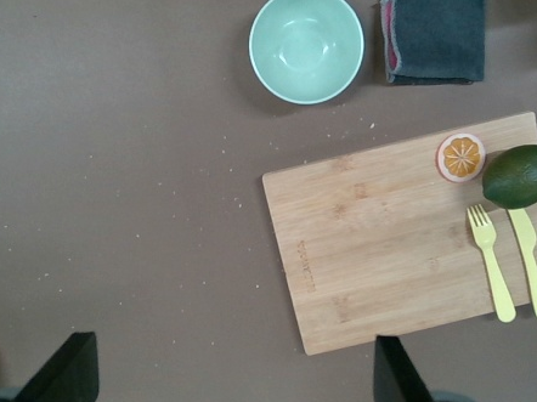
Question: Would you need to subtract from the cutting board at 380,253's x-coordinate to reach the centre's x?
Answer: yes

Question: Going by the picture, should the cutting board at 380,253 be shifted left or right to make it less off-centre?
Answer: left

